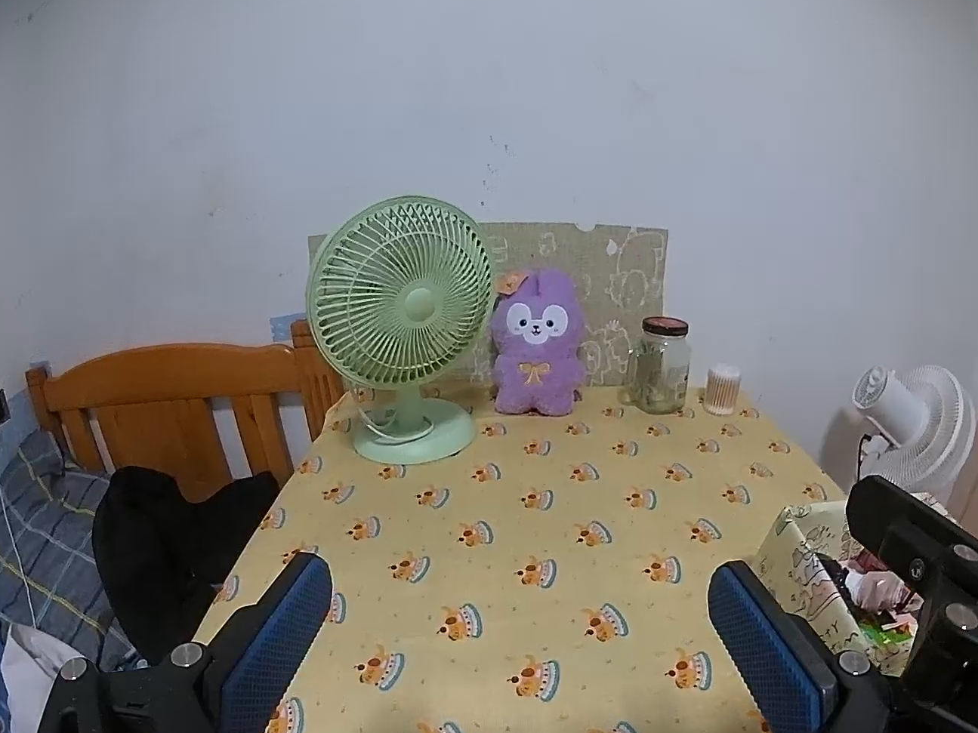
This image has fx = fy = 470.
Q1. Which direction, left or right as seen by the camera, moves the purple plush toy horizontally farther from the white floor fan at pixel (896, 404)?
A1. left

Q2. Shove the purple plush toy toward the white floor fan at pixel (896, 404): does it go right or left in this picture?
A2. right

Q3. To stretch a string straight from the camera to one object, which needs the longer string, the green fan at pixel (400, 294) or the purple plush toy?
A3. the purple plush toy

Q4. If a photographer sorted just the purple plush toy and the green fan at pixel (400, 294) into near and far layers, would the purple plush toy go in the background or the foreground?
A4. the background

